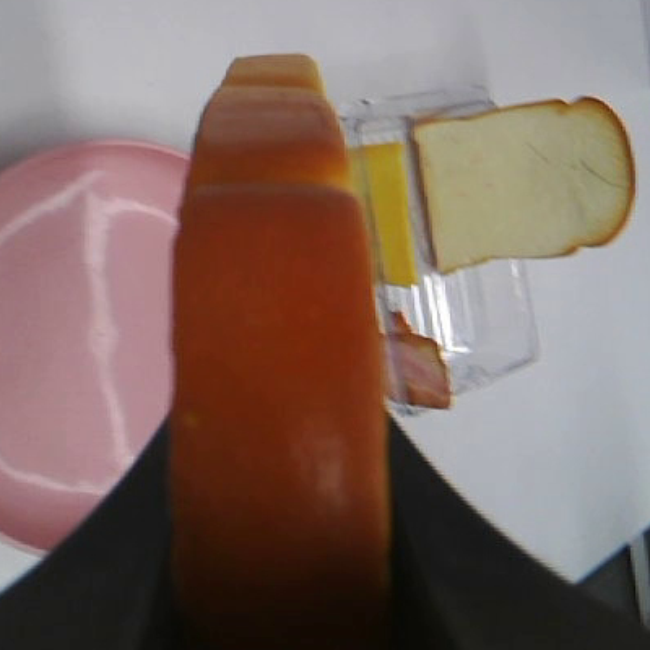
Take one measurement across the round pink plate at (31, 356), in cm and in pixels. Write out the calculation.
Real size ≈ 18.3 cm
Opposite edges: (21, 545), (48, 150)
Size in pixels = √((48 - 21)² + (545 - 150)²) = 396 px
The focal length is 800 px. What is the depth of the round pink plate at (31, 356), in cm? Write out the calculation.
Distance from the camera = focal length · real size / size in pixels = 800 · 18.3 / 396 = 37.0 cm
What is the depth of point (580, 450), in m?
0.677
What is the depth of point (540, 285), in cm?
65.5
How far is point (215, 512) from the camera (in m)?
0.070
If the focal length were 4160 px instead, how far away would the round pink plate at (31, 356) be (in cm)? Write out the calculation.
Distance from the camera = focal length · real size / size in pixels = 4160 · 18.3 / 396 = 192.2 cm
